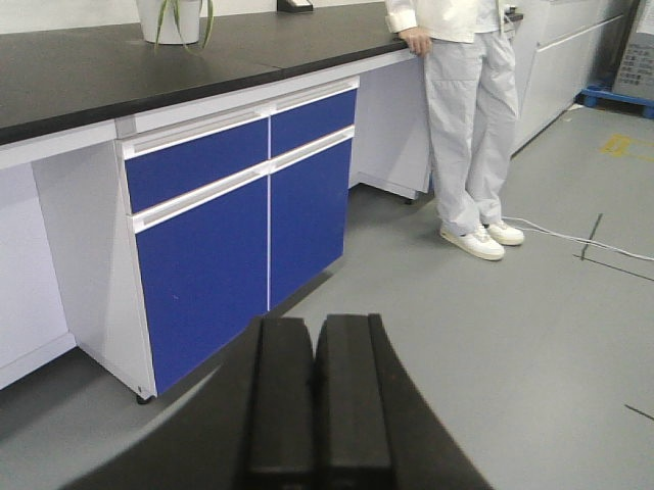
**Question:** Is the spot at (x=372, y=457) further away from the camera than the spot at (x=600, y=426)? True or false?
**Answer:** false

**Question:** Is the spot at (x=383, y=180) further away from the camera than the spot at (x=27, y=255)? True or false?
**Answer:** true

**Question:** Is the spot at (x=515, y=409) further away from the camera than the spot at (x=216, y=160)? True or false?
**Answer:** true

